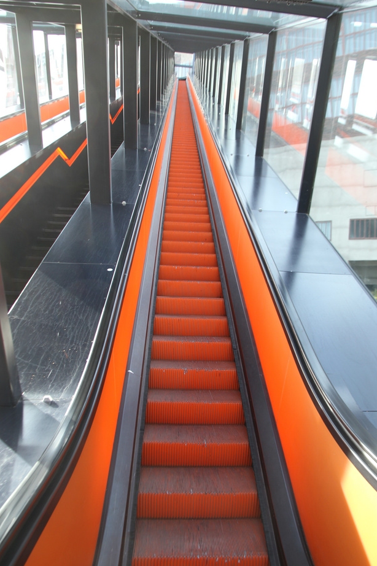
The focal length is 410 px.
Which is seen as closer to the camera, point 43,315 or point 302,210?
point 43,315

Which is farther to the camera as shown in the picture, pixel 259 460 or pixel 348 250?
pixel 348 250

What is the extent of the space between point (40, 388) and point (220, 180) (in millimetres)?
5558

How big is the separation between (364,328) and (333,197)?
7.51ft

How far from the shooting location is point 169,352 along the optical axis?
4264 mm

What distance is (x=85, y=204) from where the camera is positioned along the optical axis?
5.81 meters

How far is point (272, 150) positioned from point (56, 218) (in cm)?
455

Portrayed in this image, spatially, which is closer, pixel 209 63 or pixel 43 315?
pixel 43 315

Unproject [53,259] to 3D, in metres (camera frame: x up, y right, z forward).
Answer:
(0.23, -1.36, 4.13)

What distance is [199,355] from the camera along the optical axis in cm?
431

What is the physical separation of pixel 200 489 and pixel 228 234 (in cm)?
369

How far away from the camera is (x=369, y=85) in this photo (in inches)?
167

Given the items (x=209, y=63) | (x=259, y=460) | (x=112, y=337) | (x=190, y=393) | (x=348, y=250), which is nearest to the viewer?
(x=112, y=337)

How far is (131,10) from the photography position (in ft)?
24.1

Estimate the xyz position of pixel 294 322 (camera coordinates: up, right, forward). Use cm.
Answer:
(-29, 77, 297)

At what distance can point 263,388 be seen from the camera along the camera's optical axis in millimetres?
3626

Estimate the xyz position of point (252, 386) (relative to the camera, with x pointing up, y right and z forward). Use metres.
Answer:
(-0.96, 0.59, 3.76)

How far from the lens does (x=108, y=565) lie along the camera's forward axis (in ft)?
8.09

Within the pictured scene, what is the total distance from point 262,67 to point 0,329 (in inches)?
366

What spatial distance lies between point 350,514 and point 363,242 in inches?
117

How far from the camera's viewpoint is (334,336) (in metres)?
3.27

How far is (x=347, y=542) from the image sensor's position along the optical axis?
206 centimetres

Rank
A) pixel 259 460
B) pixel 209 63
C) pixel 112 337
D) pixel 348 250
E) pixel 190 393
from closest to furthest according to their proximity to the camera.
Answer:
pixel 112 337 → pixel 259 460 → pixel 190 393 → pixel 348 250 → pixel 209 63
